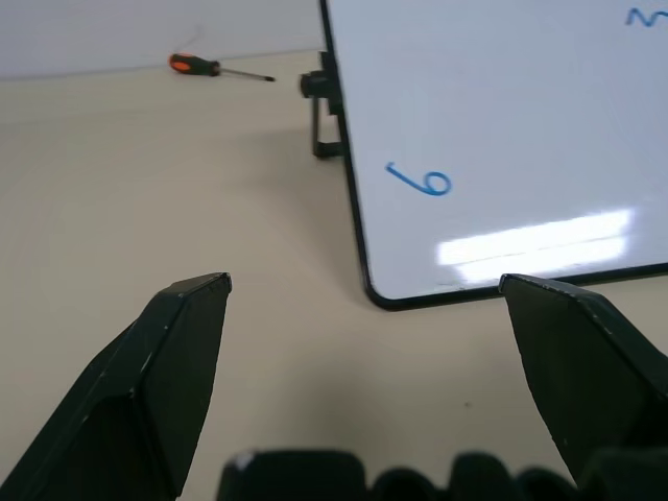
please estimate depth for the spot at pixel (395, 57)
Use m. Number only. 0.216
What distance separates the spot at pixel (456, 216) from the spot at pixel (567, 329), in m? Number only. 0.128
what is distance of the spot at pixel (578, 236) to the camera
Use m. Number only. 0.199
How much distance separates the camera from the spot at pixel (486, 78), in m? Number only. 0.216
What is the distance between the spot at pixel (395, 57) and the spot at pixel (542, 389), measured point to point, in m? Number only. 0.186
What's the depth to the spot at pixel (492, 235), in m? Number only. 0.198
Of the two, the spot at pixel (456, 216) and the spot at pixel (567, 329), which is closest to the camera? spot at pixel (567, 329)
